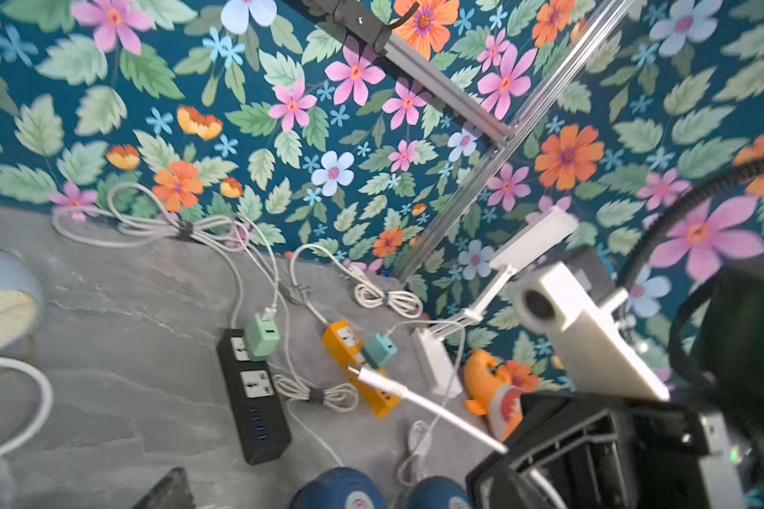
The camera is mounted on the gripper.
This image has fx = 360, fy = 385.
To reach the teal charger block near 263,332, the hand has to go left.
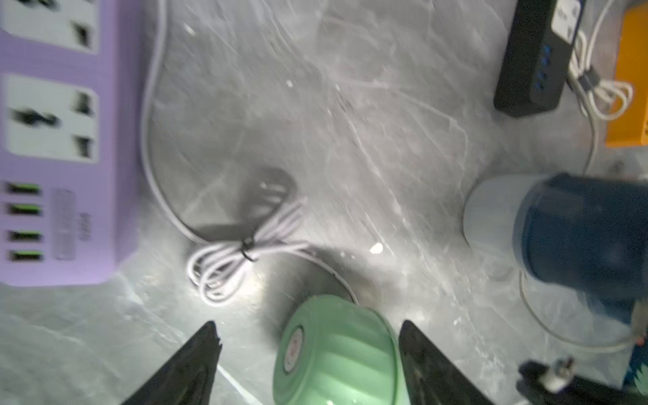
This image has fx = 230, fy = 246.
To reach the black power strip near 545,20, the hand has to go right.
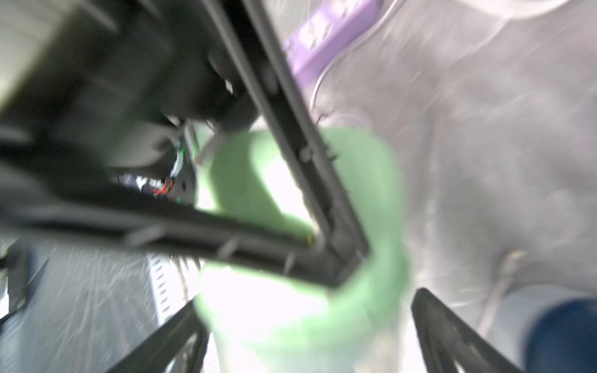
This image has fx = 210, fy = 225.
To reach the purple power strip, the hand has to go right.
